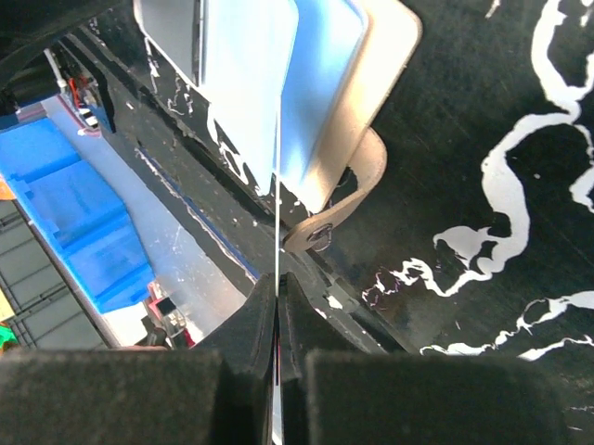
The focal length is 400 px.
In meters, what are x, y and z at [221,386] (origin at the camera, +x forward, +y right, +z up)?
(0.038, -0.007, -0.016)

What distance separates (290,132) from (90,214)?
49.0cm

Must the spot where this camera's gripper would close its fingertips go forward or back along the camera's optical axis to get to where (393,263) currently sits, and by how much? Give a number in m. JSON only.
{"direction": "forward", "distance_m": 0.028}

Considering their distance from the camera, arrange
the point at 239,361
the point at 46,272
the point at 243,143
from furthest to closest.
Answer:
1. the point at 46,272
2. the point at 243,143
3. the point at 239,361

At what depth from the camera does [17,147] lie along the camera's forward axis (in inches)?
24.64

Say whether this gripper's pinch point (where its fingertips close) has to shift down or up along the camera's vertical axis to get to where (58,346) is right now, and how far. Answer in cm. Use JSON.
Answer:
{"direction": "down", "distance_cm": 63.1}

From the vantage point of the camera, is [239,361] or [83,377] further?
[239,361]

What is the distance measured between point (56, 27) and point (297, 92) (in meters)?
0.13

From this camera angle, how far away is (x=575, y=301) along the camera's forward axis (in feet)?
0.40

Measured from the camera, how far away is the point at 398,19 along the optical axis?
0.11 meters

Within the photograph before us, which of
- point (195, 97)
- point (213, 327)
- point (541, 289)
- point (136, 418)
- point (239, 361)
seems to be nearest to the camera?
point (136, 418)

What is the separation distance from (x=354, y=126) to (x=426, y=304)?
8.4cm

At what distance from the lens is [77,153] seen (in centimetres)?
64.0

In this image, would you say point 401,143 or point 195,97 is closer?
point 401,143

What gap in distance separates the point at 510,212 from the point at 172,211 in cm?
33.4

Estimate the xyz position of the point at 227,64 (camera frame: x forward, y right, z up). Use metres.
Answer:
(0.174, -0.030, 0.069)

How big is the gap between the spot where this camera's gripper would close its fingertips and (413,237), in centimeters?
5.5

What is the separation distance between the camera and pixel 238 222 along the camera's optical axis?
294mm

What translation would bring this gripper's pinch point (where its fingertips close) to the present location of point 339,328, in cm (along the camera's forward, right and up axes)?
(11.2, 3.4, -4.8)

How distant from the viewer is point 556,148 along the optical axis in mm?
102

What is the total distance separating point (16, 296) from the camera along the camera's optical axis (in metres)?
2.16

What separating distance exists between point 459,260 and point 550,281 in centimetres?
3.0

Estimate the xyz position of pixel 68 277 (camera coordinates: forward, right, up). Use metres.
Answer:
(2.236, -1.307, -0.316)

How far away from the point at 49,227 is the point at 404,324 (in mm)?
508

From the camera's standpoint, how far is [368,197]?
166 mm

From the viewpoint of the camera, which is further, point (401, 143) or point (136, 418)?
point (401, 143)

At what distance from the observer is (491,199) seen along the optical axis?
0.12m
